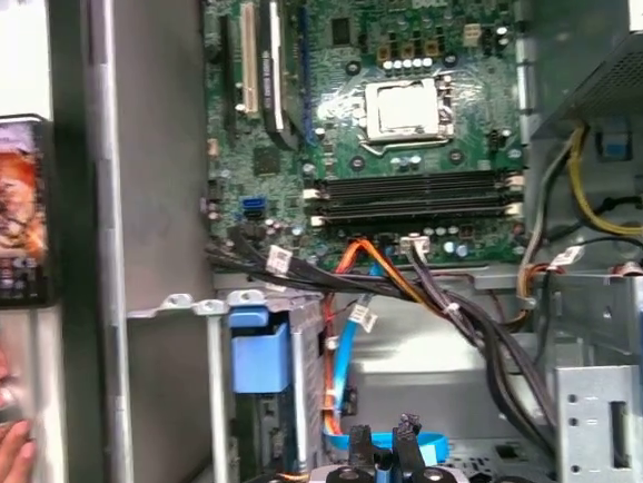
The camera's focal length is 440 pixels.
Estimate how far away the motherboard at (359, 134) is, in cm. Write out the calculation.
Actual size ≈ 24.3 cm
Edge pixels: (208, 134), (518, 134)
Apparent size = 518 − 208 = 310 px
Depth = focal length × actual size / apparent size = 440 × 24.3 / 310 = 34.5 cm
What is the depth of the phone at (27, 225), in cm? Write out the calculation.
Actual size ≈ 16.5 cm
Edge pixels: (27, 115), (27, 306)
Apparent size = 306 − 115 = 191 px
Depth = focal length × actual size / apparent size = 440 × 16.5 / 191 = 38.0 cm
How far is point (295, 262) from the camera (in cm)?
27.5
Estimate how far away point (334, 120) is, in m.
0.343
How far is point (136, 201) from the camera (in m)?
0.255
